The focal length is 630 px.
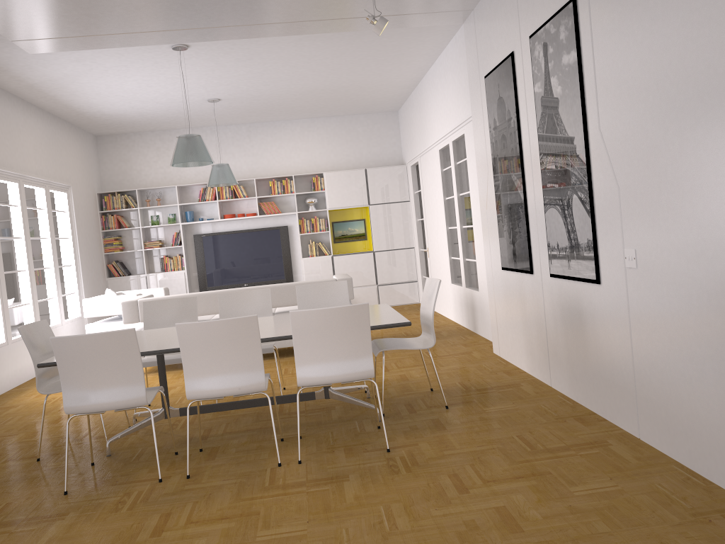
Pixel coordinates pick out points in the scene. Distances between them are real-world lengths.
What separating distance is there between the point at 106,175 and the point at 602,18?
9.48 meters

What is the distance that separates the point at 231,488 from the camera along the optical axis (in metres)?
3.49

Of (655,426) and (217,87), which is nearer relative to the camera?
(655,426)

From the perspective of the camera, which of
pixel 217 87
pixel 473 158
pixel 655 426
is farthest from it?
pixel 217 87

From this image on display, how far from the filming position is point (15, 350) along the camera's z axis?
7.21 m

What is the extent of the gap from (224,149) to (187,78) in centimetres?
333

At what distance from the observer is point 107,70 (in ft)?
23.8

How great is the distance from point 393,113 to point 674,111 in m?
8.76

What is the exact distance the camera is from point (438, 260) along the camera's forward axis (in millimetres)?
9338

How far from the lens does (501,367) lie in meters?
5.70

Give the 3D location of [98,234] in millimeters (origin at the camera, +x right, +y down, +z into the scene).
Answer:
(-4438, -403, 10534)

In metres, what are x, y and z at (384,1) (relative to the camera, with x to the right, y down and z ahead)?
(0.19, -2.23, 5.44)

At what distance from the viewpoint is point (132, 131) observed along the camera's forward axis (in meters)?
10.9

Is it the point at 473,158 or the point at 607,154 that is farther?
the point at 473,158

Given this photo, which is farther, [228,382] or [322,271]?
[322,271]

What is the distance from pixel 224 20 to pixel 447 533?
4.61 metres

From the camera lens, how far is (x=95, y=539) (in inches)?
119

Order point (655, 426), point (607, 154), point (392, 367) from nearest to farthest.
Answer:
point (655, 426) → point (607, 154) → point (392, 367)

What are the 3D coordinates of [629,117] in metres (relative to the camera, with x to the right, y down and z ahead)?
(1.44, -0.76, 3.38)

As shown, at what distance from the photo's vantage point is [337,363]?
3.78 meters

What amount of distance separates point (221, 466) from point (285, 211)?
771 centimetres

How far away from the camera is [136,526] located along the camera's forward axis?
10.2ft

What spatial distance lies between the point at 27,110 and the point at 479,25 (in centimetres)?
598
